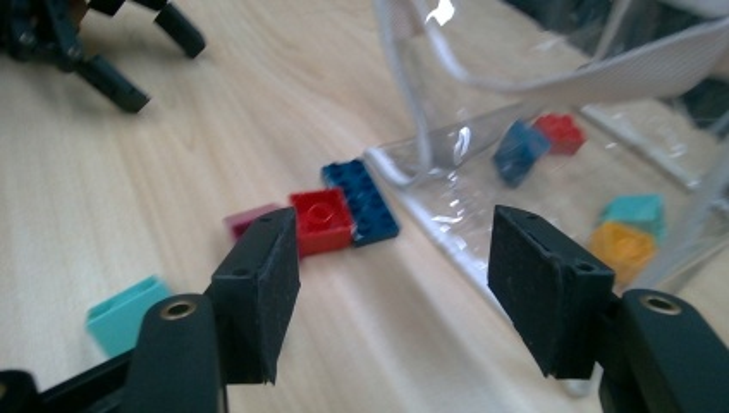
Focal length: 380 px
Q: how far apart point x=396, y=193 and point x=76, y=221
Give it in inches. Round it.
A: 8 inches
Q: how far apart point x=160, y=55 and point x=64, y=245
Give it in inches. Round it.
A: 8 inches
Q: how far apart point x=392, y=18 and point x=38, y=363
Give it in inches. Round it.
A: 9 inches
